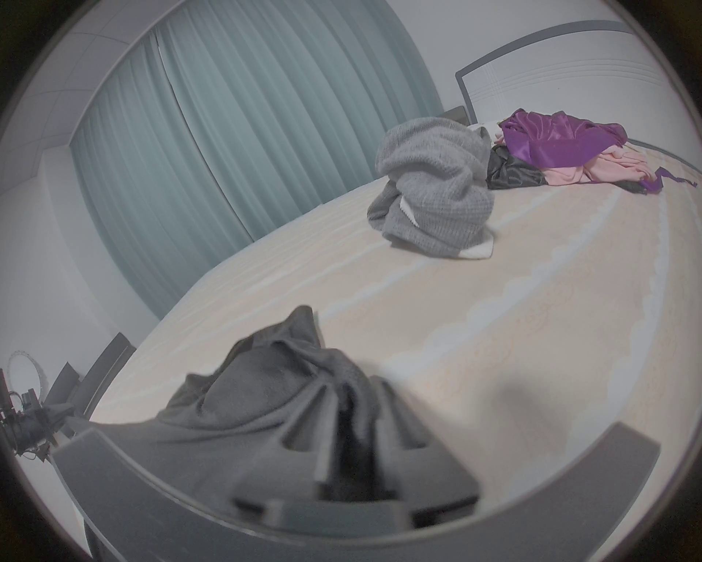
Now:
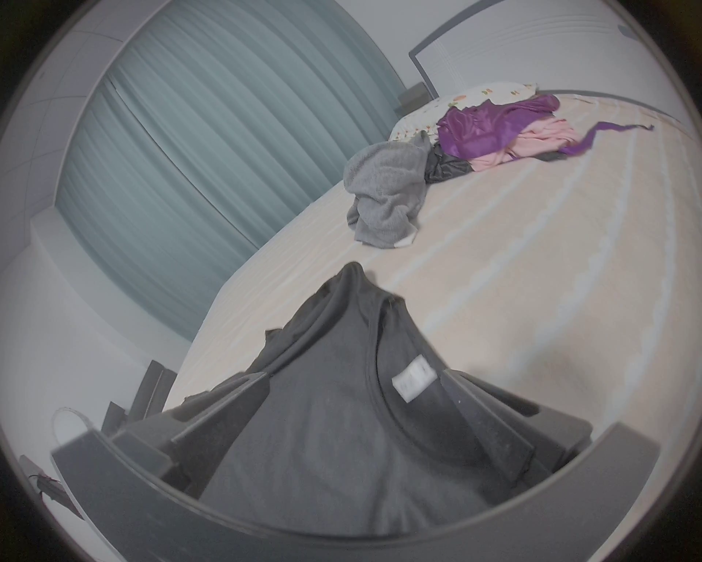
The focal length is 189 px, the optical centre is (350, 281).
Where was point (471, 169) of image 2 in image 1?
[544, 181]
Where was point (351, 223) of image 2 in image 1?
[374, 218]
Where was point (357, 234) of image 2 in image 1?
[390, 227]
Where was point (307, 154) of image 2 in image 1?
[329, 154]
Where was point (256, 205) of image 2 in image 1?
[263, 195]
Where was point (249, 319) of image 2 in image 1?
[204, 322]
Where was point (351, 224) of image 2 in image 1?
[374, 220]
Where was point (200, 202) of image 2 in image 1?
[206, 178]
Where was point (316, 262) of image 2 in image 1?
[311, 262]
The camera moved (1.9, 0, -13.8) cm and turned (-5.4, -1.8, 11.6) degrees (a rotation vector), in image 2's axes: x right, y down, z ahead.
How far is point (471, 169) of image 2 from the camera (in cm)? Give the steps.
Match in image 1: (544, 181)
Lens distortion: too large to triangulate
Depth by eye ≈ 28.4 cm
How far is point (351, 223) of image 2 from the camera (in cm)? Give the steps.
Match in image 1: (374, 218)
Lens distortion: small
With the camera's turn undone = (374, 218) rotated by (5.4, 1.8, -11.6) degrees = (365, 193)
Shift in y = 193 - 223 = -30 px
Pixels from centre = 193 - 281 = -88 px
Depth = (focal length * move down - pixels from centre * move ahead) / shift = (189 * 0 - (-88) * (-13.8)) / (-30) = (0 - 1214.4) / (-30) = -1214.4 / (-30) = 40.5 cm
